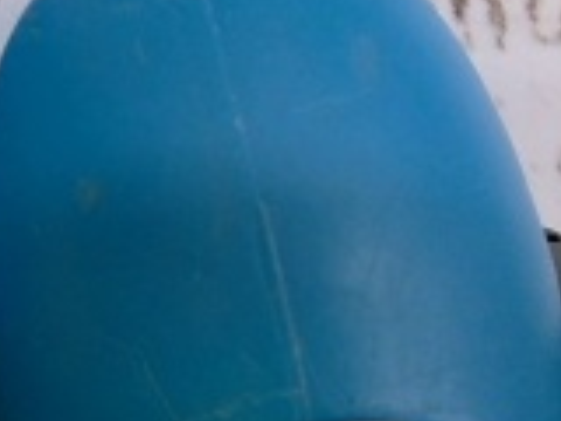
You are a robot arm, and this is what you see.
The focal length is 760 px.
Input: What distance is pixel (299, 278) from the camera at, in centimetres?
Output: Depth: 7.4 cm.
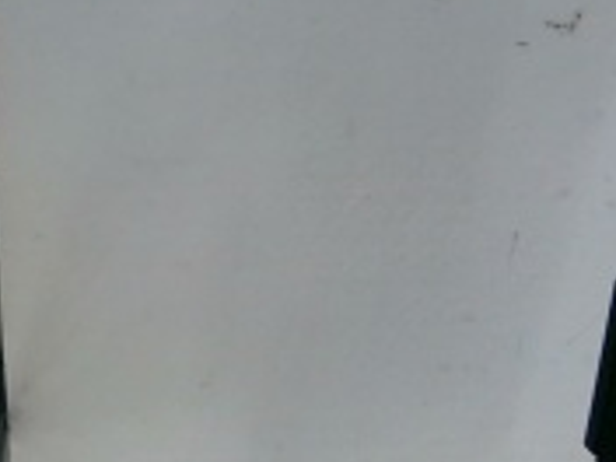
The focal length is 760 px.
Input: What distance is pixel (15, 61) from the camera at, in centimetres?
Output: Depth: 31.1 cm.
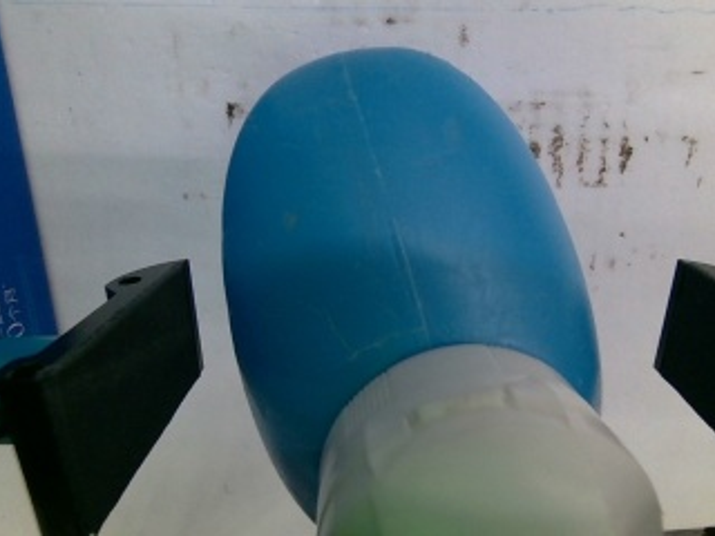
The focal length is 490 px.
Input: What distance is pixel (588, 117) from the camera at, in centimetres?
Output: Depth: 21.6 cm.
